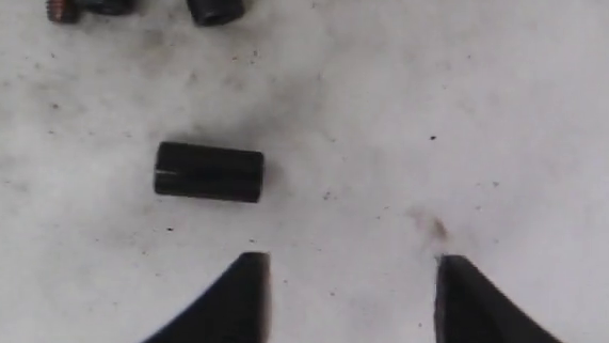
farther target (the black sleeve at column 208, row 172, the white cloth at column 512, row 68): white cloth
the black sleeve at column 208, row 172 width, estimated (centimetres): 1.7
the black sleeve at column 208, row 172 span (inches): 1.3
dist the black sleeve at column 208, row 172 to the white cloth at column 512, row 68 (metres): 0.133
